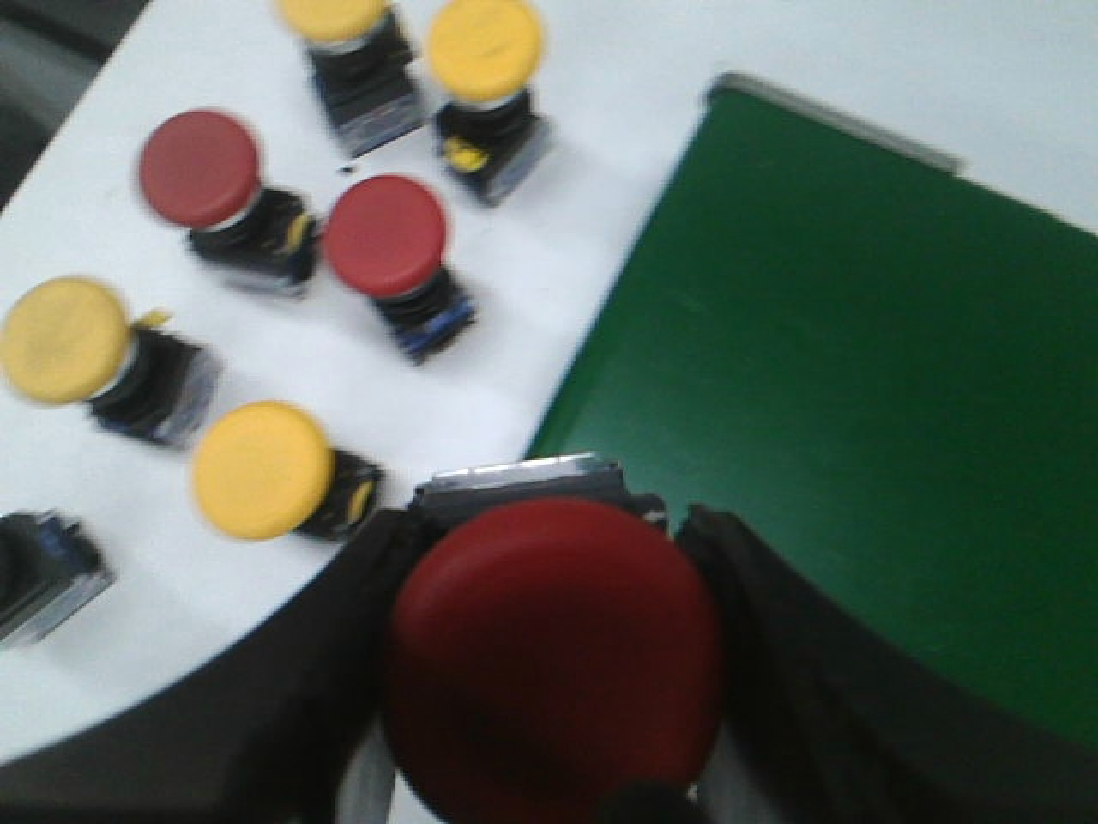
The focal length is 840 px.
- Is the yellow button at pixel x=265, y=462 narrow enough to fit in a gripper that opens to 8 centimetres? Yes or no?
- Yes
- Is the red button at pixel x=199, y=162 too big across to fit between gripper fingers set to 2.5 centimetres? Yes or no?
- Yes
- Within the camera frame, is the red button at pixel x=199, y=162 situated up or down from the yellow button at pixel x=265, y=462?
- Up
- Must the yellow button at pixel x=265, y=462 go left or right to be in the horizontal centre of the picture?
- Right
